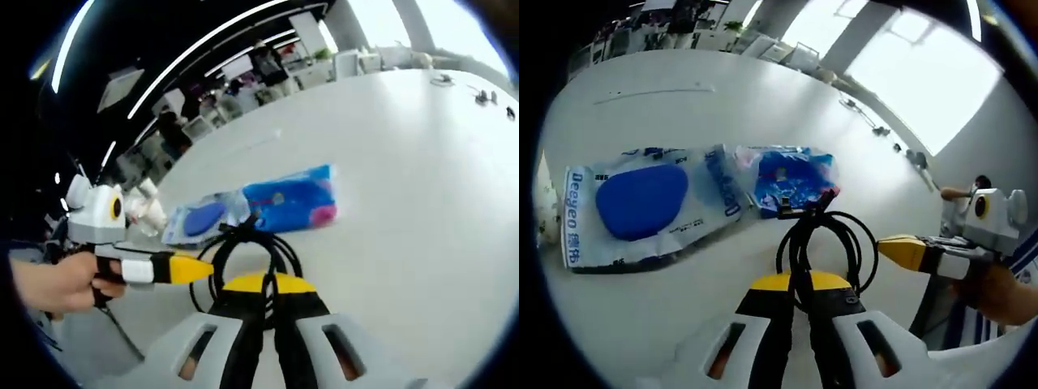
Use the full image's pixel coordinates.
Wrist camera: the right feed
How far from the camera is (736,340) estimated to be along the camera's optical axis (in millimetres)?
46

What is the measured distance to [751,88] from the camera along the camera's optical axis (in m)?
0.375

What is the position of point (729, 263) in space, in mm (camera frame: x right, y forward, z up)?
(-57, 134, -55)

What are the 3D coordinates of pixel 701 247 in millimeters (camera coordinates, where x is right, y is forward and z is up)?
(-82, 129, -41)

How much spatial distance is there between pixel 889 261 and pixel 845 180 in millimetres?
165

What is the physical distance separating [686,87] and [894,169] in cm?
67.6

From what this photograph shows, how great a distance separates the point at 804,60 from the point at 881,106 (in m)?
1.125

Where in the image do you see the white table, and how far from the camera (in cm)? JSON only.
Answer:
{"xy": [681, 105], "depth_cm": 21.6}

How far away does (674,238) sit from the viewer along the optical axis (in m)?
0.112

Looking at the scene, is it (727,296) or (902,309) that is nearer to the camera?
(727,296)

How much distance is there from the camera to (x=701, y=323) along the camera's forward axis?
0.093m

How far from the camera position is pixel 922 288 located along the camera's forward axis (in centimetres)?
24.1

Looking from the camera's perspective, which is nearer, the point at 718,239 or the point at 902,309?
the point at 718,239

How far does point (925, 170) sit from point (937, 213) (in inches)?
29.59

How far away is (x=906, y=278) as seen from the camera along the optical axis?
23.6 centimetres

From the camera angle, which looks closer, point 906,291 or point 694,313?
point 694,313

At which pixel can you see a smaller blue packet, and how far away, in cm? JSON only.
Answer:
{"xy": [791, 179], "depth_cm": 22.0}

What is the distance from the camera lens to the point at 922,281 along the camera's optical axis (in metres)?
0.255

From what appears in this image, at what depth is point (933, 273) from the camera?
0.362 feet
